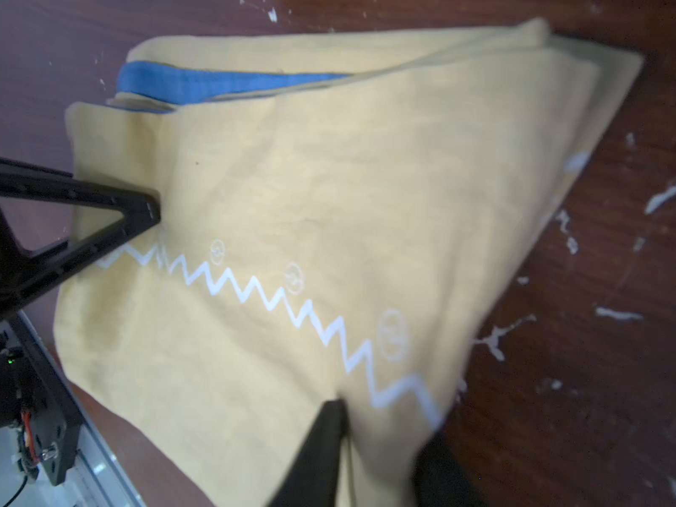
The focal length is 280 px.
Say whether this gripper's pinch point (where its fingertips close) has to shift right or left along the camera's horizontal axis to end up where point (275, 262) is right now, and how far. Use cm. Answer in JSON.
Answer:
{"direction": "left", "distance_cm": 3.1}

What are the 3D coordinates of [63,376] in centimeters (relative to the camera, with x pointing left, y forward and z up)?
(23.8, 25.9, -9.9)

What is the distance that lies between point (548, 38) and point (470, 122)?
1.21 inches

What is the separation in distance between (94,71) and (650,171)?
31.8 centimetres

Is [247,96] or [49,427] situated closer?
[247,96]

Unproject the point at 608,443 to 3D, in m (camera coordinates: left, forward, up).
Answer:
(-0.075, 0.075, -0.050)

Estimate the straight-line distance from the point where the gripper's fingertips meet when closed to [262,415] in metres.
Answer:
0.05

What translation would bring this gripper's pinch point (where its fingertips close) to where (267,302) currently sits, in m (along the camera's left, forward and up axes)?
(0.035, 0.026, 0.032)

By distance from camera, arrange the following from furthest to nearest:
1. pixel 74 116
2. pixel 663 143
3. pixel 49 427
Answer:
pixel 49 427 > pixel 74 116 > pixel 663 143

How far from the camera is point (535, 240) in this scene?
0.08 m

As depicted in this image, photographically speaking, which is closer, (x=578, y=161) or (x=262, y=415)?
(x=578, y=161)

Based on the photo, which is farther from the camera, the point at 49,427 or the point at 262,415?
the point at 49,427

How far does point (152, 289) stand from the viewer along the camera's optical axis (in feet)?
0.55

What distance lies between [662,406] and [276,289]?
12.2 cm

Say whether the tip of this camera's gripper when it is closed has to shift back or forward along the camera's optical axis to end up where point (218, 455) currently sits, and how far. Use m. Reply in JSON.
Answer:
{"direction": "forward", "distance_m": 0.047}

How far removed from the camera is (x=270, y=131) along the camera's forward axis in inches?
4.53

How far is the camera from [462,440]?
94 millimetres

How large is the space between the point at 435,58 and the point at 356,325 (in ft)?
0.27

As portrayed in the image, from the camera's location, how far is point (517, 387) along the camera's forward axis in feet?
0.28

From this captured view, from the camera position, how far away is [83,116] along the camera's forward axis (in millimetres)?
159

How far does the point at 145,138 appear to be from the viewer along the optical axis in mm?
158

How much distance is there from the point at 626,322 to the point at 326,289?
8.9 cm

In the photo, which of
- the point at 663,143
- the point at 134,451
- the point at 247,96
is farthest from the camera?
the point at 134,451

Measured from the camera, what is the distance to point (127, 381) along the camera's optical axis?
0.18 m

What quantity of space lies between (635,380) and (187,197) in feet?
0.59

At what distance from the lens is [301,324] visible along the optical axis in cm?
11.2

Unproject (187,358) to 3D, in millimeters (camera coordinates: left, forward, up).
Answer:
(77, 152, -51)
